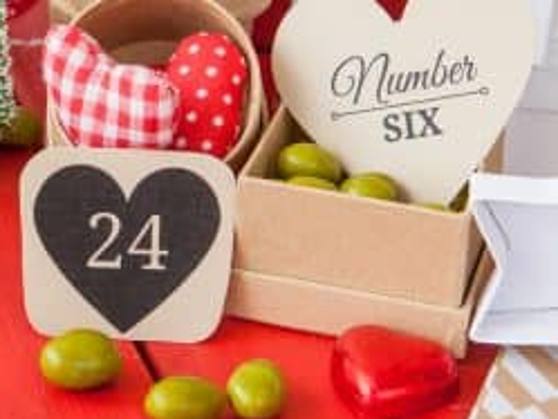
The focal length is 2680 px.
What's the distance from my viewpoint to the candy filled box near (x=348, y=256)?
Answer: 712 millimeters
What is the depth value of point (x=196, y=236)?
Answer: 714 millimeters
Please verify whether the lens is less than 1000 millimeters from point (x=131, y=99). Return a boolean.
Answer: True
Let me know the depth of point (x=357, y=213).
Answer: 706 millimeters
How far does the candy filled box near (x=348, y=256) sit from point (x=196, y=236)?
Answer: 41 millimeters
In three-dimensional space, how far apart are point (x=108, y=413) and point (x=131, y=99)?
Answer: 87 millimeters
